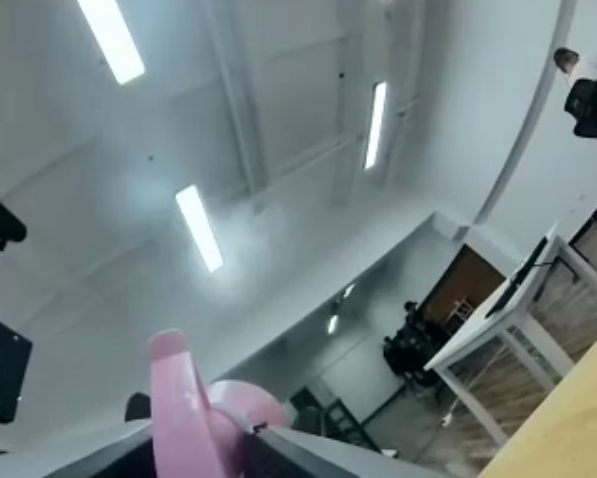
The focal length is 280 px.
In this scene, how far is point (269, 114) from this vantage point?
3.536m

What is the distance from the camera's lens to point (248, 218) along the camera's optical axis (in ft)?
14.342

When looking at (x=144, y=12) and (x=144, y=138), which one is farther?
(x=144, y=138)

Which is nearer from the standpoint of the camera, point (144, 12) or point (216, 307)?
point (144, 12)

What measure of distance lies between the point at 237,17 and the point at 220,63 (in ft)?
1.566

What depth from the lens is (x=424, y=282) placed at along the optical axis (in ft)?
21.902

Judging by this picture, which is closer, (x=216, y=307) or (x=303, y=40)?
(x=303, y=40)

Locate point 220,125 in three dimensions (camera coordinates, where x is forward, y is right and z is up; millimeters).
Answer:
(3289, -886, 1391)

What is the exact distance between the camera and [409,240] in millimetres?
5835

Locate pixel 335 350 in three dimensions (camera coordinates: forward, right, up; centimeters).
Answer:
(683.5, 98.2, -267.9)

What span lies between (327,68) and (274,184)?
5.686 feet

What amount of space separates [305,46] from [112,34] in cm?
251.2

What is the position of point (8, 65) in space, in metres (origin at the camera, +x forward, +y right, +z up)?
(1.396, -2.198, 1.569)

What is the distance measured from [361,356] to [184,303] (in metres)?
4.551

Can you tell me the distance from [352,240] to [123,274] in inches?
154.89

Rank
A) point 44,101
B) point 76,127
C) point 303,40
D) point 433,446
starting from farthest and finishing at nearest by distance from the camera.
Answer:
point 303,40, point 433,446, point 76,127, point 44,101

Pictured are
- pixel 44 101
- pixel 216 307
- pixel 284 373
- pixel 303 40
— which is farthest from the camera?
pixel 284 373

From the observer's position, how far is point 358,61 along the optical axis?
12.291 feet

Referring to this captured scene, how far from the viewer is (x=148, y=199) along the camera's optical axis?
3153 mm

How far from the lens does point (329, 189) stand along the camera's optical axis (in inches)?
210.65

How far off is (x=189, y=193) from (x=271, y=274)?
2.654 metres

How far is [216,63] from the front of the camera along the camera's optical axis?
278.6 cm

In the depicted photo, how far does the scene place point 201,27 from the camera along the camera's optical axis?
2437 mm
